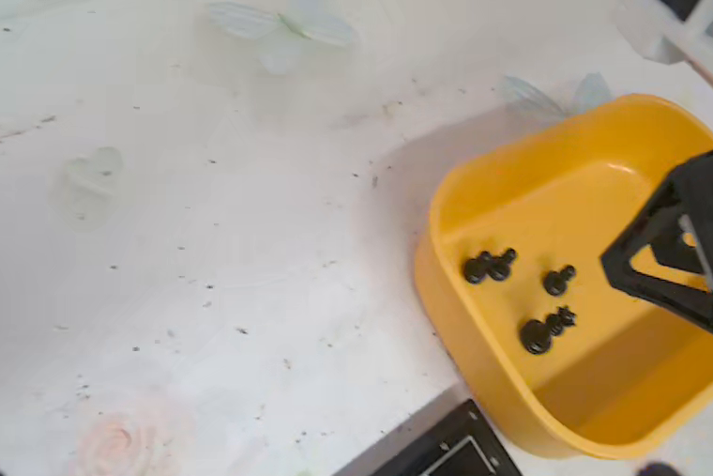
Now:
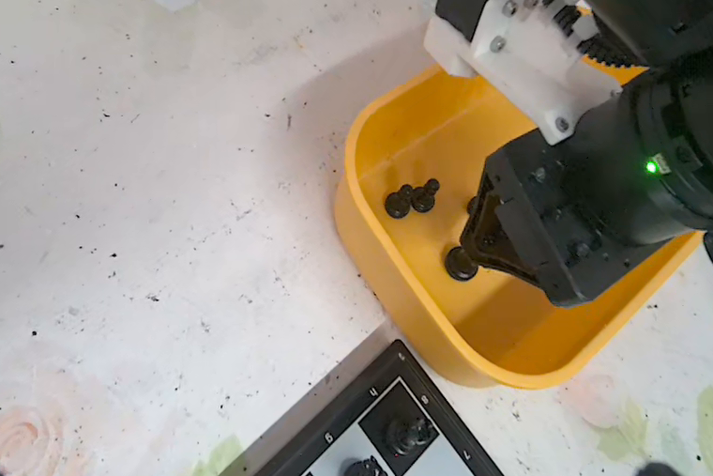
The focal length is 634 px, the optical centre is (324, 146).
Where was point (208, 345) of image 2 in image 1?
[289, 381]
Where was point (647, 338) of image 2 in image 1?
out of view
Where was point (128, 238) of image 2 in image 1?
[223, 273]
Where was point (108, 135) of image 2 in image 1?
[213, 179]
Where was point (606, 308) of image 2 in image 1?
[683, 393]
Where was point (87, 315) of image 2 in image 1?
[183, 339]
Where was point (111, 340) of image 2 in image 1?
[202, 364]
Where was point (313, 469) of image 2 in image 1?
out of view
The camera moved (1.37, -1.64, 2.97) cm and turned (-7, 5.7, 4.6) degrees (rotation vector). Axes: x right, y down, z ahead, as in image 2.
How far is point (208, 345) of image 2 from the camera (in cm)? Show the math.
Same point in image 1: (289, 381)
Lens distortion: small, but non-square pixels can throw off triangulation
Estimated depth ≈ 33.2 cm
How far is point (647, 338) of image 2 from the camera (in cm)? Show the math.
Same point in image 1: out of view, so can't triangulate
Estimated depth ≈ 40.4 cm
